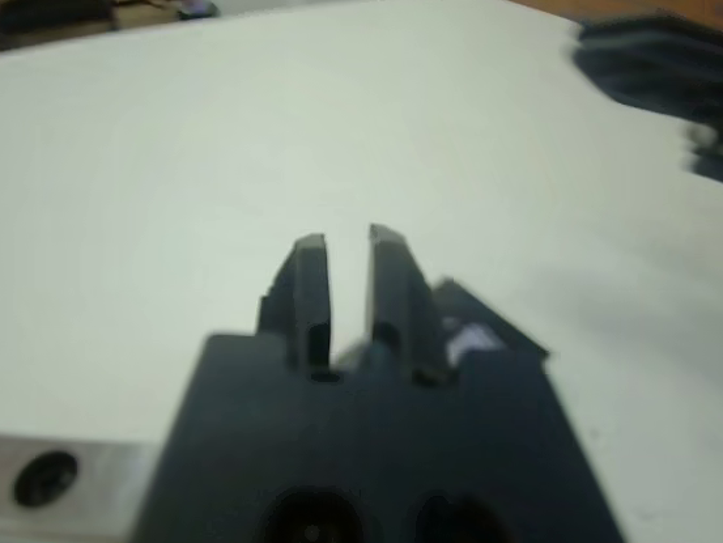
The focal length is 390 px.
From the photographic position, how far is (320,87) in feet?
1.28

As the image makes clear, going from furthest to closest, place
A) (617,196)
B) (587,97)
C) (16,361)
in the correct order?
(587,97)
(617,196)
(16,361)

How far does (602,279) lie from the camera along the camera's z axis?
224mm

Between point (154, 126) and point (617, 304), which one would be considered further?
point (154, 126)

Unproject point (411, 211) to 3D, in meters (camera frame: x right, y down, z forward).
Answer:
(0.033, -0.040, 0.256)

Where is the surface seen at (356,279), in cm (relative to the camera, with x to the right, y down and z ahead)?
(-0.3, 0.4, 20.9)

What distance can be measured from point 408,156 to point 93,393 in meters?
0.26

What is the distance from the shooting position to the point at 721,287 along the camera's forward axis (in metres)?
0.23

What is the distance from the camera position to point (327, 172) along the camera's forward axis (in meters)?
0.28

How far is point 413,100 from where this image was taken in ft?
1.27

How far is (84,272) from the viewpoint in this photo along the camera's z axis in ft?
0.64

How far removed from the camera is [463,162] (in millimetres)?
307

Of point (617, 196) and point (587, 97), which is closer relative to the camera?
point (617, 196)

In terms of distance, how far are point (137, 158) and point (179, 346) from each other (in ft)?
0.57

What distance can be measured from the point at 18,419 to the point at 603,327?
0.26 metres

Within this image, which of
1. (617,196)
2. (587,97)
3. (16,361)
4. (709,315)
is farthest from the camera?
(587,97)

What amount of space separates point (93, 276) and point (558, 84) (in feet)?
1.62

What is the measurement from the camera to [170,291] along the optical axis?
0.19 metres

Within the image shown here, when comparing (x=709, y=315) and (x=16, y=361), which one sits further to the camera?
(x=709, y=315)

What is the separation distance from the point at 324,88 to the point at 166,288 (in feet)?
0.93

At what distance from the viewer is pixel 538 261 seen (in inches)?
9.07

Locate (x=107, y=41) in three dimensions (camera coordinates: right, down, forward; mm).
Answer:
(-302, -274, 444)

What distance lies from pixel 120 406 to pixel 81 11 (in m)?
2.46
